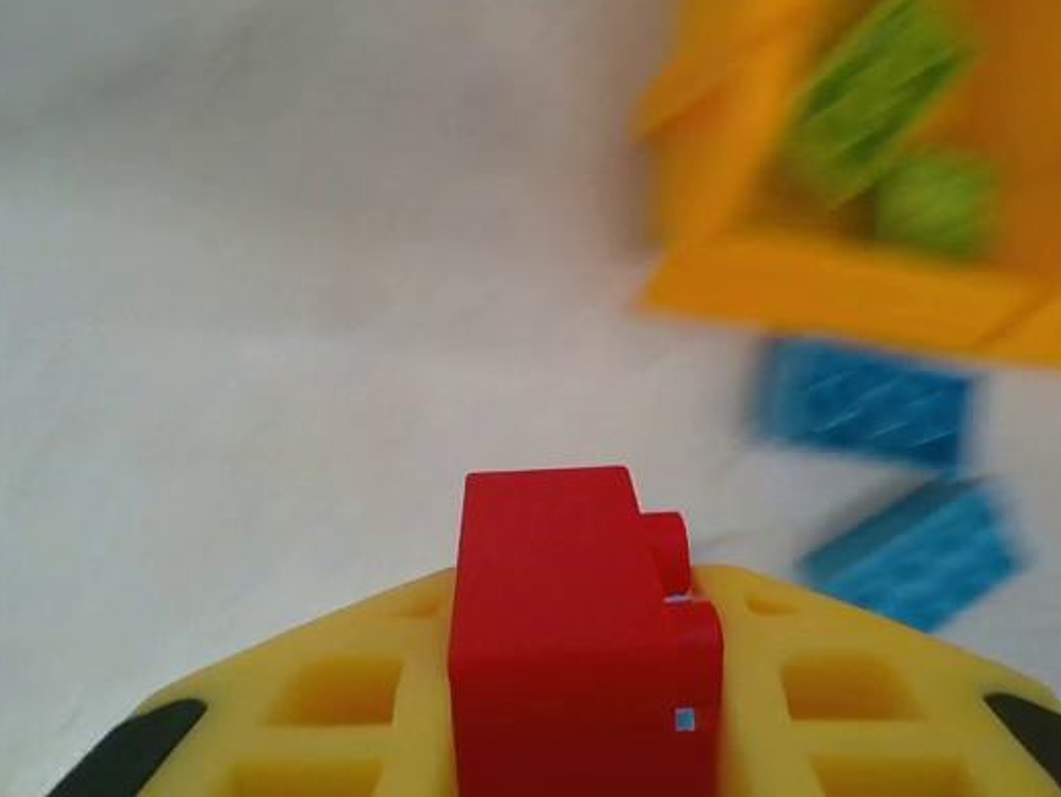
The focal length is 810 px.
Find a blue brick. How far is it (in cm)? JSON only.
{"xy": [939, 550], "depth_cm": 23.5}
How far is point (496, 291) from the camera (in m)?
0.220
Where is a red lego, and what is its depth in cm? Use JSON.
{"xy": [584, 664], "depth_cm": 5.9}
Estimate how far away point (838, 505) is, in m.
0.249
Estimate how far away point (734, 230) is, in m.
0.193
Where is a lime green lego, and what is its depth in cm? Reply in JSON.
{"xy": [935, 207], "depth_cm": 23.4}
